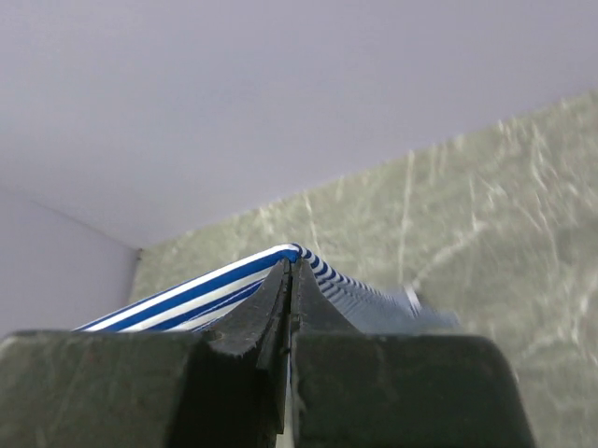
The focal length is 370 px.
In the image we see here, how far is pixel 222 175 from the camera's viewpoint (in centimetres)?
78.6

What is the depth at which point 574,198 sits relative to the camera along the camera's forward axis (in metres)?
0.539

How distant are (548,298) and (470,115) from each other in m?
0.335

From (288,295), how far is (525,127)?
67.2 centimetres

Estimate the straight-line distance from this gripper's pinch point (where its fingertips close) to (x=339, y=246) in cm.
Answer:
56.6

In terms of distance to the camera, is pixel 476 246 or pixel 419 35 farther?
pixel 476 246

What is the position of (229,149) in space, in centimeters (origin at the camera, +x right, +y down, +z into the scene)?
(-15.1, -14.2, 71.7)

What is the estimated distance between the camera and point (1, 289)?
0.763 metres

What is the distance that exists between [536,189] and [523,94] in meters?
0.171

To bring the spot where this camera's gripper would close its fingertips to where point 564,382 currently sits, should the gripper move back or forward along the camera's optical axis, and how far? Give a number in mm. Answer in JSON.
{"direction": "forward", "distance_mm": 301}

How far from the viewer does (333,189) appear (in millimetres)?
786

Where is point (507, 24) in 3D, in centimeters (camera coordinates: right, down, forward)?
(28.3, -27.8, 51.1)

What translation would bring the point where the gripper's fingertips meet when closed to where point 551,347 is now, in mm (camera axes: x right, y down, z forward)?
(325, 145, 323)

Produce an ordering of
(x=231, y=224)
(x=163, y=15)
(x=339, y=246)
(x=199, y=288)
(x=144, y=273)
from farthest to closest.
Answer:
(x=144, y=273), (x=231, y=224), (x=339, y=246), (x=163, y=15), (x=199, y=288)

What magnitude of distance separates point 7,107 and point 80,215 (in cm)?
34.5

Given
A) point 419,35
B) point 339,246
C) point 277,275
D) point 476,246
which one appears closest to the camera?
point 277,275

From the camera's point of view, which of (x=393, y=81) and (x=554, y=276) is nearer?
(x=554, y=276)

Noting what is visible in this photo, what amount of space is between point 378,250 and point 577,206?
307 millimetres

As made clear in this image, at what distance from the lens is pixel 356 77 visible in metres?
0.580

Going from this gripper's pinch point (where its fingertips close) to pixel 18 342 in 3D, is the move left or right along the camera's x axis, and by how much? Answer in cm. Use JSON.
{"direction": "left", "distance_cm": 2.1}

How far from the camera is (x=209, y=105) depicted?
621 millimetres

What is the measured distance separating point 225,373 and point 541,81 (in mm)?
719

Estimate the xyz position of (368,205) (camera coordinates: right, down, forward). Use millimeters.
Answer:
(121, -32, 718)

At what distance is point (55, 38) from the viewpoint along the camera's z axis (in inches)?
20.30

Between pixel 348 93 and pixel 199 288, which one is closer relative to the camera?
pixel 199 288

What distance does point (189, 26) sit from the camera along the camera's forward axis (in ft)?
1.654

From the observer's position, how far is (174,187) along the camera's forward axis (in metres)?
0.817
